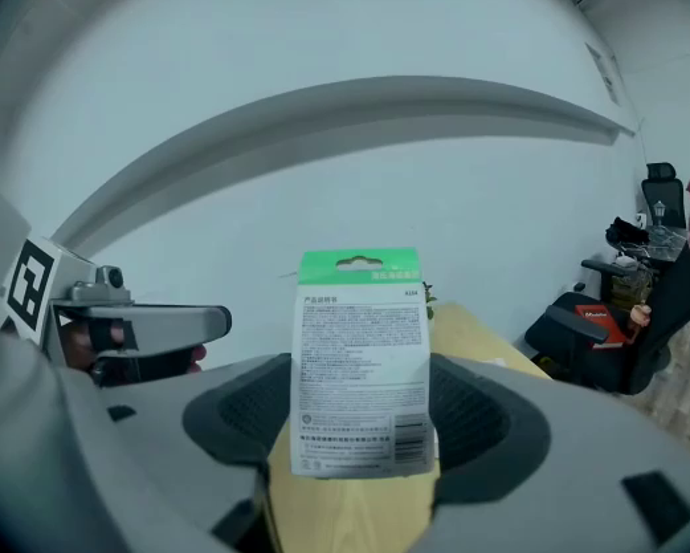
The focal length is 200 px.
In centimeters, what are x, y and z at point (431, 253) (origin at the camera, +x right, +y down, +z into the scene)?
(30.9, -7.9, 67.6)

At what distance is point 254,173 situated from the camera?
576mm

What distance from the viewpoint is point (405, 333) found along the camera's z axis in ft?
0.308

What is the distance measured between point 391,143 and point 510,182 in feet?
1.809

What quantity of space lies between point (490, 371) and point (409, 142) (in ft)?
2.434

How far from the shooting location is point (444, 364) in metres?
0.077

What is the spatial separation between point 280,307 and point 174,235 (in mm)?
471

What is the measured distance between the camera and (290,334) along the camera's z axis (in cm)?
71.1

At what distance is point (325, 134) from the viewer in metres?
0.561

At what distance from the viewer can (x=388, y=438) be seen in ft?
0.259

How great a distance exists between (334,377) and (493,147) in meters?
0.973

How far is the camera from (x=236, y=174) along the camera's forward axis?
57.2cm

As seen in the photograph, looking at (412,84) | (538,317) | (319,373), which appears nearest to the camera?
(319,373)

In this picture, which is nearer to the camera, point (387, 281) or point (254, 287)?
point (387, 281)

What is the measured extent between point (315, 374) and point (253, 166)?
2.256ft

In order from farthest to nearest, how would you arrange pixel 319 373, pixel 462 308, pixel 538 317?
pixel 538 317 → pixel 462 308 → pixel 319 373

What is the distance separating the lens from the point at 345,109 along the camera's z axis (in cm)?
53.5

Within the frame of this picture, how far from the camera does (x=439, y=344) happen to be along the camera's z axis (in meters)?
0.499

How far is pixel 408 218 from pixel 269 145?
527 millimetres

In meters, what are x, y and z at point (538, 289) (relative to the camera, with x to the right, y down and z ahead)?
(0.969, 0.088, 0.756)

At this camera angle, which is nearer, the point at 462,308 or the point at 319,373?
the point at 319,373

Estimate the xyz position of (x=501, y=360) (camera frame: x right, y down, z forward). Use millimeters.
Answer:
(297, 168, 310)

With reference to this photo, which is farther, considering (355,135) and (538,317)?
(538,317)
